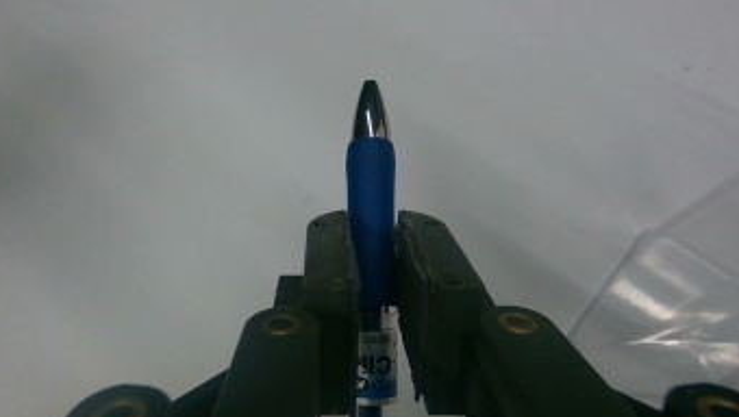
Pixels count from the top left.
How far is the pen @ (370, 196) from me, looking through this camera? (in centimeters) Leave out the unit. 9.1
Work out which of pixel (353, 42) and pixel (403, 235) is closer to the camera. pixel (403, 235)
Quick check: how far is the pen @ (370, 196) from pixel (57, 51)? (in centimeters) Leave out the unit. 20.4
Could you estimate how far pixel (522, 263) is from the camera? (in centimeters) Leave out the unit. 15.6
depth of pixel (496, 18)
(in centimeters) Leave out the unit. 18.7
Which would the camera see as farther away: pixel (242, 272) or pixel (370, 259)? pixel (242, 272)
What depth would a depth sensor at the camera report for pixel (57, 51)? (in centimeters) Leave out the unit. 21.2
